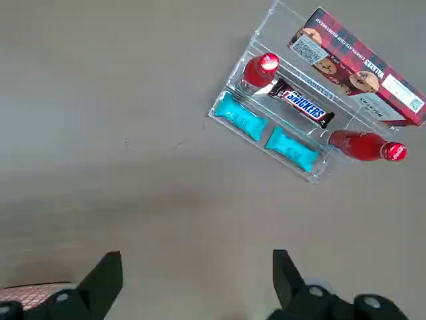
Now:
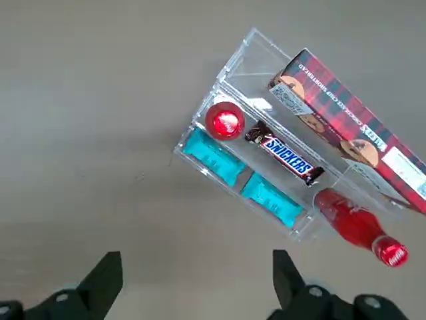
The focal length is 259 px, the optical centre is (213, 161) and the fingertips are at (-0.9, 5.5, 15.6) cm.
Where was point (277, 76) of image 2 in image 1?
[299, 30]
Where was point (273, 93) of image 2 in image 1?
[294, 49]
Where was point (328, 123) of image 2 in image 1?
[340, 61]
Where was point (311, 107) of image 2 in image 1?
[326, 50]
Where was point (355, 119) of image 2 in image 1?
[360, 56]
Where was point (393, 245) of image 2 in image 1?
[395, 145]
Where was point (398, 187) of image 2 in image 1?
[395, 105]
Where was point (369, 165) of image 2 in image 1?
[372, 91]
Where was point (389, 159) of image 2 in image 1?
[387, 83]
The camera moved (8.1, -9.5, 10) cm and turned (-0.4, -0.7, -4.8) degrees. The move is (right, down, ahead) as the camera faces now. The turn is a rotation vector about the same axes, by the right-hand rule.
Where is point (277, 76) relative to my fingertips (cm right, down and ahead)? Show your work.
In image 1: (299, 30)
Lens distortion: small
Corrected for the turn = (299, 30) rotated by (0.4, 0.7, 4.8) degrees = (314, 35)
Disparity in y = 35 - 76 = -41 px
Pixels from centre = 35 - 161 = -126 px
Depth = (focal length * move down - pixels from centre * move ahead) / disparity = (259 * (-9.5) - (-126) * 10) / (-41) = (-2460.5 - (-1260)) / (-41) = -1200.5 / (-41) = 29.3 cm
Right of the camera = (x - centre x) * depth / focal length = (277 - 213) * 29.3 / 259 = 7.2 cm
Down from the camera = (y - centre y) * depth / focal length = (76 - 161) * 29.3 / 259 = -9.6 cm
Offset = (right, down, depth) - fingertips = (7.2, -9.6, 29.3) - (-0.9, 5.5, 15.6) = (8.1, -15.1, 13.7) cm
Between the fingers? no
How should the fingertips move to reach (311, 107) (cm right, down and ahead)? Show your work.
In image 1: (326, 50)
Lens distortion: small
Corrected for the turn = (326, 50) rotated by (0.4, 0.7, 4.8) degrees = (339, 57)
Disparity in y = 57 - 107 = -50 px
Pixels from centre = 57 - 161 = -104 px
Depth = (focal length * move down - pixels from centre * move ahead) / disparity = (259 * (-9.5) - (-104) * 10) / (-50) = (-2460.5 - (-1040)) / (-50) = -1420.5 / (-50) = 28.4 cm
Right of the camera = (x - centre x) * depth / focal length = (311 - 213) * 28.4 / 259 = 10.7 cm
Down from the camera = (y - centre y) * depth / focal length = (107 - 161) * 28.4 / 259 = -5.9 cm
Offset = (right, down, depth) - fingertips = (10.7, -5.9, 28.4) - (-0.9, 5.5, 15.6) = (11.6, -11.4, 12.8) cm
Between the fingers? no
